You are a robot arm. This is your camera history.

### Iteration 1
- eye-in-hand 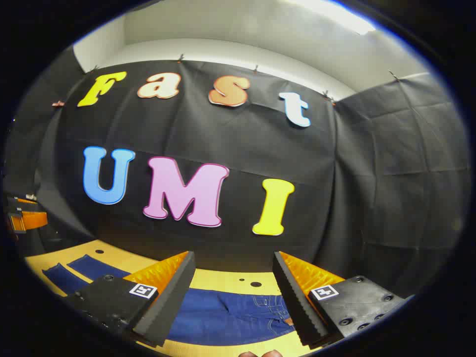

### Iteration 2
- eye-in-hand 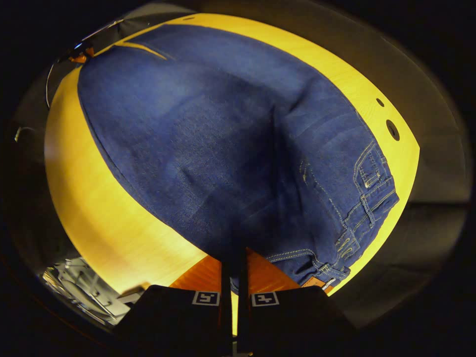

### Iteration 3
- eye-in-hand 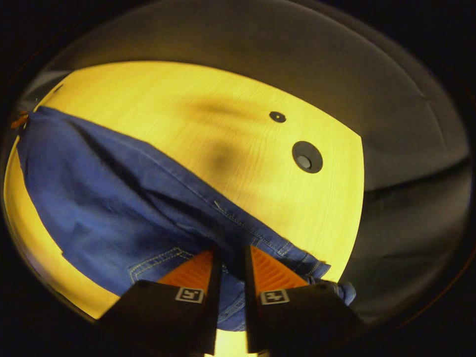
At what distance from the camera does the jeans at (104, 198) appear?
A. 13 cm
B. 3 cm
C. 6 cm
A
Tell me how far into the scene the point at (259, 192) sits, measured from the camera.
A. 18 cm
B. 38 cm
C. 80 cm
A
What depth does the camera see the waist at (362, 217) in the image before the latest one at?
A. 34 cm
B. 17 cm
B
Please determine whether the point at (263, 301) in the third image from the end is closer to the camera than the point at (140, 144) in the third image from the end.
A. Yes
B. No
A
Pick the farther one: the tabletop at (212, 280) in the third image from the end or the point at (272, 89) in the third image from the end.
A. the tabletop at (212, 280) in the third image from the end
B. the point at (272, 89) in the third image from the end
B
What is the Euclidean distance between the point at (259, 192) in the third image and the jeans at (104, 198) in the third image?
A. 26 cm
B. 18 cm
B
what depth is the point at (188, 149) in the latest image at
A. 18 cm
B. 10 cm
A
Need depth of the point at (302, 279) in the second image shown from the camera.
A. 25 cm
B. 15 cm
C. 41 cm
B
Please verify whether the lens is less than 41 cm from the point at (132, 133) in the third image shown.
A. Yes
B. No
A
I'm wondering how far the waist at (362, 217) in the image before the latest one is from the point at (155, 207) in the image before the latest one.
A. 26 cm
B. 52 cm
A
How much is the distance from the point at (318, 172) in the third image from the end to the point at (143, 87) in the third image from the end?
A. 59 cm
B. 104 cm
B
